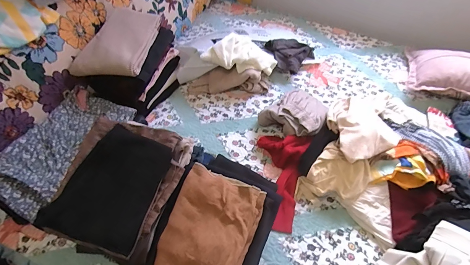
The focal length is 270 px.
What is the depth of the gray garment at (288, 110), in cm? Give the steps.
Edges: (258, 113), (326, 113)
Actual size ≈ 28.4 cm
Size in pixels = 326 − 258 = 68 px
Distance from the camera = focal length × actual size ÷ size in pixels = 270 × 28.4 ÷ 68 = 112.8 cm
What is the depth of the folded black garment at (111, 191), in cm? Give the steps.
Edges: (129, 131), (80, 242)
Actual size ≈ 32.2 cm
Size in pixels = √((129 − 80)² + (242 − 131)²) = 121 px
Distance from the camera = focal length × actual size ÷ size in pixels = 270 × 32.2 ÷ 121 = 71.9 cm
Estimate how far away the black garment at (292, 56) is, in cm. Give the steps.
Edges: (264, 49), (313, 49)
Actual size ≈ 24.9 cm
Size in pixels = 313 − 264 = 49 px
Distance from the camera = focal length × actual size ÷ size in pixels = 270 × 24.9 ÷ 49 = 137.2 cm
